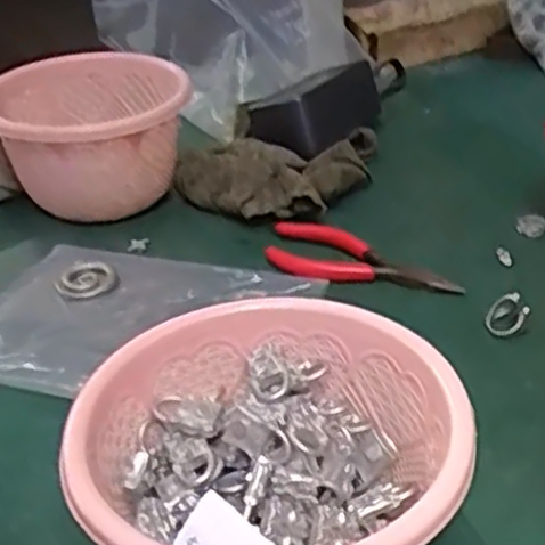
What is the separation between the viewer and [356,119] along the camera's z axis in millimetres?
675

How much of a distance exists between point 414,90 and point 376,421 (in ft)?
1.518

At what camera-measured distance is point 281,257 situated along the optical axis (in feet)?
1.789

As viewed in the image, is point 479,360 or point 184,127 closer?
point 479,360

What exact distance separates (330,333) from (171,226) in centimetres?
24.9

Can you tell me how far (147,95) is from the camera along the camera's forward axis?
0.650 metres

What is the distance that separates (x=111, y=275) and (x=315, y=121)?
0.652ft

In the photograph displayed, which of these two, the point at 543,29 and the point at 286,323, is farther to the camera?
the point at 543,29

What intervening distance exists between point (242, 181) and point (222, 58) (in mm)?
197

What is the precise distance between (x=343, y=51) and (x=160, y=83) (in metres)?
0.246

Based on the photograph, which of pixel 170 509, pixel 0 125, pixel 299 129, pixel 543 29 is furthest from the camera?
pixel 543 29

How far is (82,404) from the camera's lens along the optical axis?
32.1 cm

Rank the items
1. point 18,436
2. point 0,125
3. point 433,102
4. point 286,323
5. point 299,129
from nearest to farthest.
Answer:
point 286,323 < point 18,436 < point 0,125 < point 299,129 < point 433,102

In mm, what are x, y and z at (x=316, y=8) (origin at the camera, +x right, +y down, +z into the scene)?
(40, -241, 759)

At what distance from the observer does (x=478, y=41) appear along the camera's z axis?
0.838m

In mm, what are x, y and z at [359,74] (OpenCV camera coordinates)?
(73, -165, 690)

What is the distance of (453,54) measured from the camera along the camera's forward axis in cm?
81.8

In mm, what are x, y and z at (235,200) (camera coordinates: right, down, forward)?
(-26, -52, 591)

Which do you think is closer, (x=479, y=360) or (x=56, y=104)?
(x=479, y=360)

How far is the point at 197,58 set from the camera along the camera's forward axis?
0.730 metres

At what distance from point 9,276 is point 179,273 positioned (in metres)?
0.110

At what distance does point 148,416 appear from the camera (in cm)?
35.3

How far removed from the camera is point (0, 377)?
1.511ft
